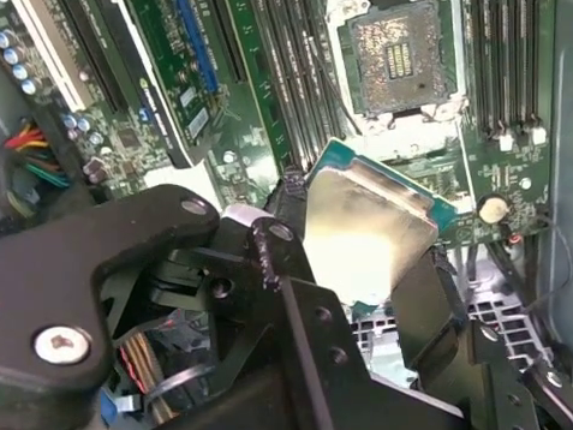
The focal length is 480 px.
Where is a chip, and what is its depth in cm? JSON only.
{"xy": [397, 40], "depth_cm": 27.6}
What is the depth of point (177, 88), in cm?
24.2
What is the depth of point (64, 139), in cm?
30.4
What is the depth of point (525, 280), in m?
0.392
